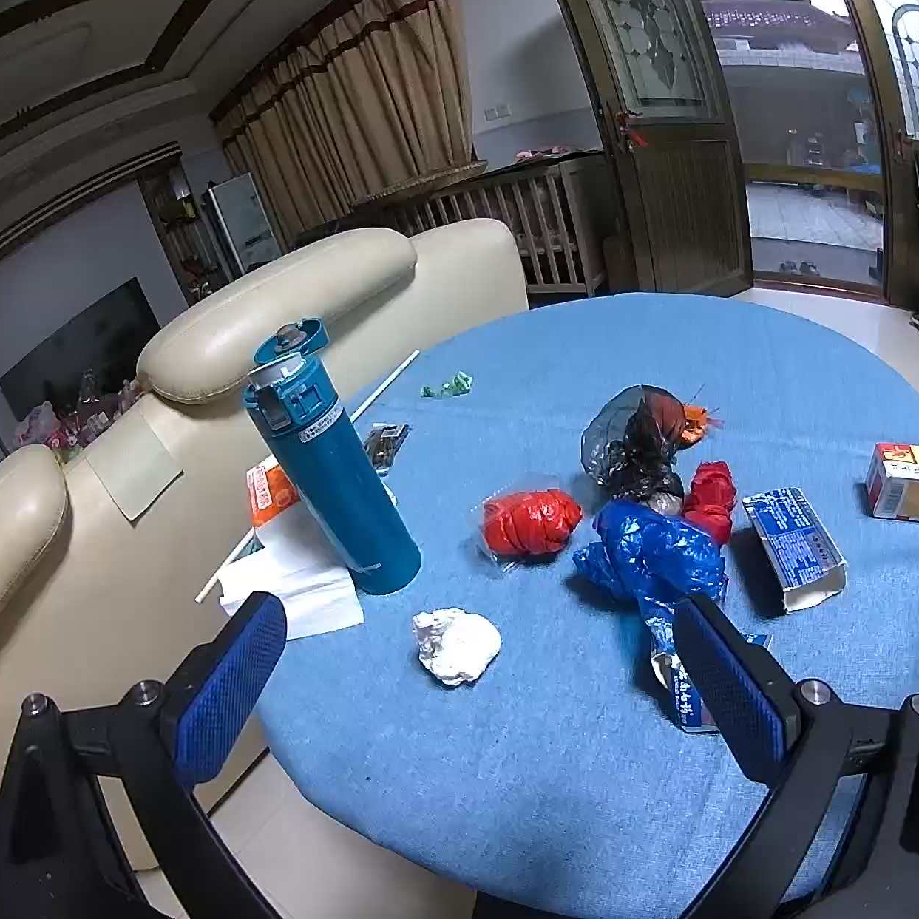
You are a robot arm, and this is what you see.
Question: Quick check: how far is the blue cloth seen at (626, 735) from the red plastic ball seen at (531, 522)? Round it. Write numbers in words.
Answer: Eighteen centimetres

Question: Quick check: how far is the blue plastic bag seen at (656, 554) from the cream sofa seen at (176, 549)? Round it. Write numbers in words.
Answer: Sixty-one centimetres

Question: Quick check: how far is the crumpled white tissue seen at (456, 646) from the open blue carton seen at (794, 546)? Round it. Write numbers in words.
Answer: Twenty-five centimetres

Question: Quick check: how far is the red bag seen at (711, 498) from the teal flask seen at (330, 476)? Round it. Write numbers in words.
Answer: Twenty-nine centimetres

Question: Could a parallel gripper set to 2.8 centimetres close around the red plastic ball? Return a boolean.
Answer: False

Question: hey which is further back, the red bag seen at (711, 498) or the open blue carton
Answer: The red bag

